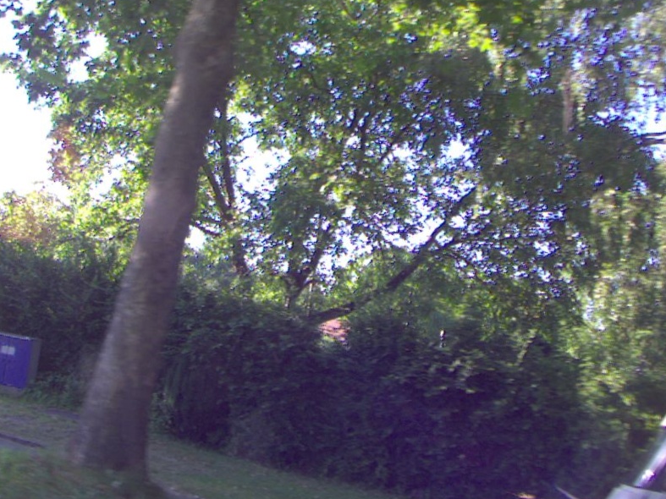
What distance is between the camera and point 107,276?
18.8 metres

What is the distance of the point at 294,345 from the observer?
1602 cm

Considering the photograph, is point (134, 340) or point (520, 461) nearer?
point (134, 340)

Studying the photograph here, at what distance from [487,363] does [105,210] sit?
10.0m

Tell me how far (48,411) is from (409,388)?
7595mm

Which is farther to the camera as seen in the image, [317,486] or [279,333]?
[279,333]

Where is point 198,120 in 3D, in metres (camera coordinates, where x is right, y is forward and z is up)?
(-1.19, 7.39, 1.08)

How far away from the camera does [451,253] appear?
81.0 ft

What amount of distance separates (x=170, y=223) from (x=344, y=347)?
9519 mm

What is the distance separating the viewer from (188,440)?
17.2 metres

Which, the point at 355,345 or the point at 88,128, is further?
the point at 88,128

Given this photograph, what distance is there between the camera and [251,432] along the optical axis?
17021 millimetres

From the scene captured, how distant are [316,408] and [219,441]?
2.39 metres

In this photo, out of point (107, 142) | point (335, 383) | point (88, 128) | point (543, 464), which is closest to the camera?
point (543, 464)

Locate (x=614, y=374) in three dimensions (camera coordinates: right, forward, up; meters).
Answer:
(4.49, 13.73, -1.95)

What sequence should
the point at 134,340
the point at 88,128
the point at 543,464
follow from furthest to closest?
1. the point at 88,128
2. the point at 543,464
3. the point at 134,340

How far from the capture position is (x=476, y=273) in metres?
25.1

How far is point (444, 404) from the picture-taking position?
15009 mm

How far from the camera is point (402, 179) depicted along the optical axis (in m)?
22.9

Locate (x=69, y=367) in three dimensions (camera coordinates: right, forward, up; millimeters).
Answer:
(-6136, 18866, -2630)

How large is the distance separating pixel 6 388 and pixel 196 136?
13.5 metres

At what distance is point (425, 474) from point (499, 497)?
1.52m

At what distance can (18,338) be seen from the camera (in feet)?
61.1
